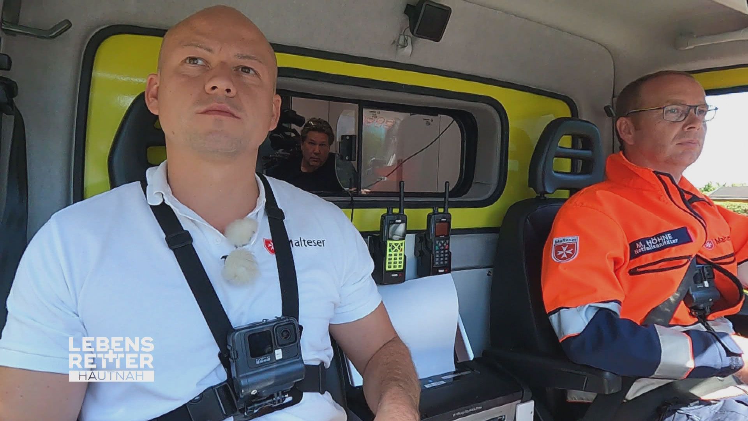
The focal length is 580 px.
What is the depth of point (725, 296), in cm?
105.2
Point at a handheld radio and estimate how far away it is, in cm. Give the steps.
Location: (390, 245)
Edge pixels: (384, 284), (400, 181)
Apparent size = √((400 - 384)² + (284 - 181)²) = 104 px
True size ≈ 19.3 cm
Depth = focal length × true size / apparent size = 580 × 19.3 / 104 = 107.6 cm
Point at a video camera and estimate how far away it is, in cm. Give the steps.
Location: (265, 363)
Edge pixels: (250, 419), (277, 317)
Apparent size = √((277 - 250)² + (419 - 317)²) = 106 px
True size ≈ 12.3 cm
Depth = focal length × true size / apparent size = 580 × 12.3 / 106 = 67.3 cm
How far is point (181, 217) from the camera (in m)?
0.718
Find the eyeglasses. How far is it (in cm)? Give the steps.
Location: (681, 112)
Edge pixels: (627, 112), (716, 112)
Apparent size = 716 - 627 = 89 px
True size ≈ 16.0 cm
Depth = focal length × true size / apparent size = 580 × 16.0 / 89 = 104.3 cm
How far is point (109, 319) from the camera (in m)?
0.647
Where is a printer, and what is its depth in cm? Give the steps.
Location: (463, 371)
Edge pixels: (379, 290), (532, 420)
Apparent size = √((532 - 379)² + (420 - 290)²) = 201 px
True size ≈ 33.9 cm
Depth = focal length × true size / apparent size = 580 × 33.9 / 201 = 97.8 cm
